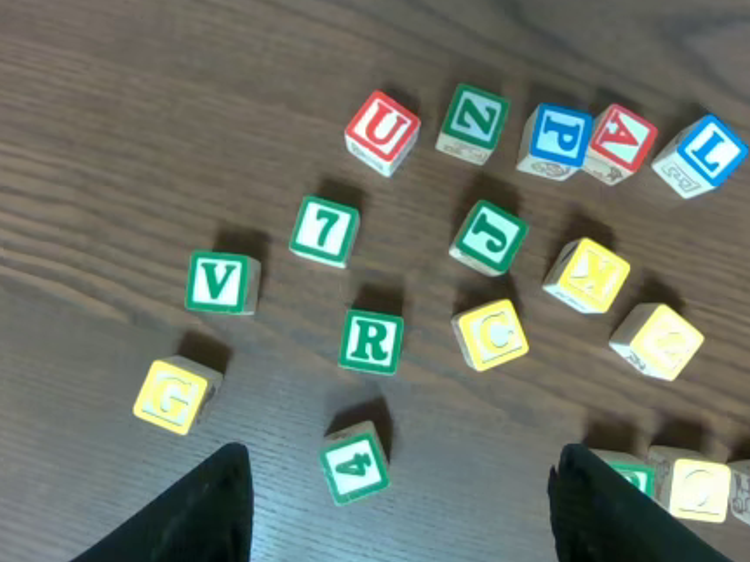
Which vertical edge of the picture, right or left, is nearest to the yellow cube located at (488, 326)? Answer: Right
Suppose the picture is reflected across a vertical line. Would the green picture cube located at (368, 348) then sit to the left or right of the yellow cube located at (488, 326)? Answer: Right
